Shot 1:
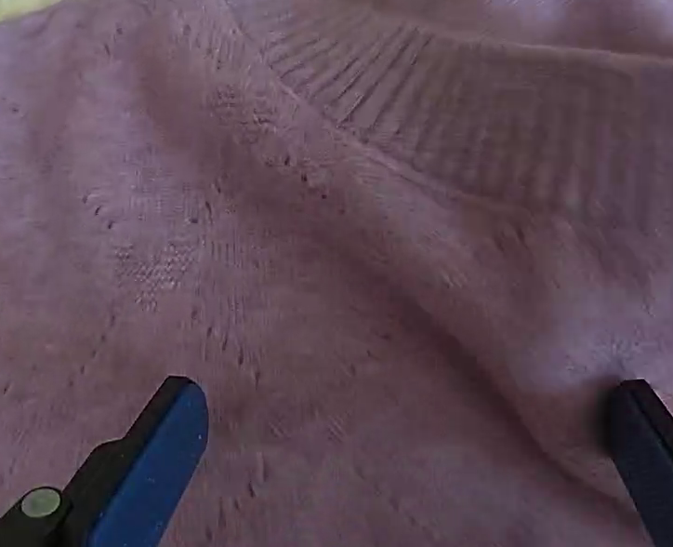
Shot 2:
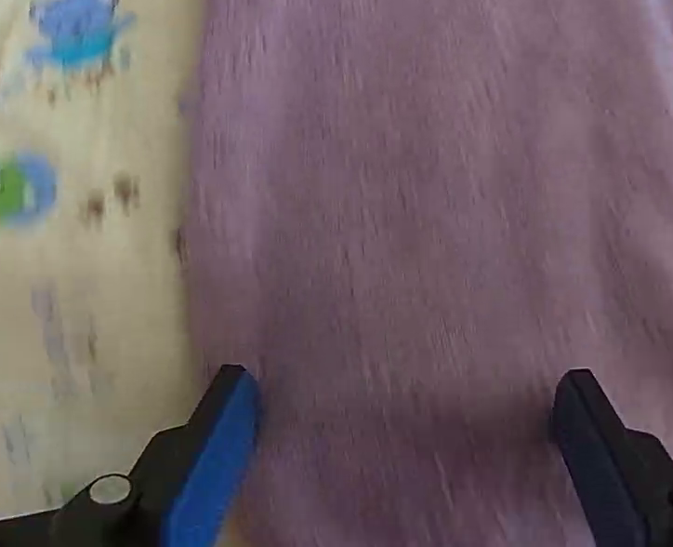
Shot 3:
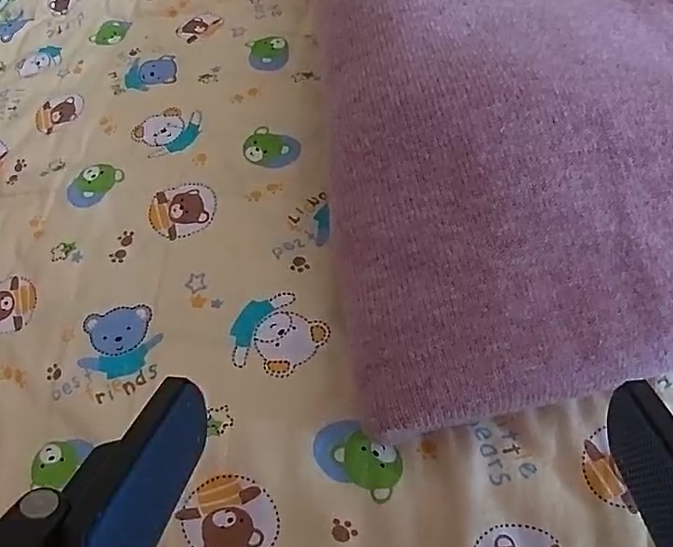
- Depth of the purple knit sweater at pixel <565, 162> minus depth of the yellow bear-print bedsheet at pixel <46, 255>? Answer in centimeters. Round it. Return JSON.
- {"answer_cm": -7}
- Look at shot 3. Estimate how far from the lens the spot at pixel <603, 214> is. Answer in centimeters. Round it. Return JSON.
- {"answer_cm": 16}
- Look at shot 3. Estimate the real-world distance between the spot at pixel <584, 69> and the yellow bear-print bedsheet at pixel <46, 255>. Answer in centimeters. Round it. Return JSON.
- {"answer_cm": 23}
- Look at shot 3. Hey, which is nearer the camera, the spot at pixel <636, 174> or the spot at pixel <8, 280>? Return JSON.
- {"answer": "spot at pixel <636, 174>"}
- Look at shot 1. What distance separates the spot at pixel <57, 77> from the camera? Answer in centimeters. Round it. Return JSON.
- {"answer_cm": 14}
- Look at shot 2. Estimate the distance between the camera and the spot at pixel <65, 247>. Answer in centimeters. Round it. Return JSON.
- {"answer_cm": 14}
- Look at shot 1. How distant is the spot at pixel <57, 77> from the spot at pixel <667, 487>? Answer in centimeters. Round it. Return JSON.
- {"answer_cm": 17}
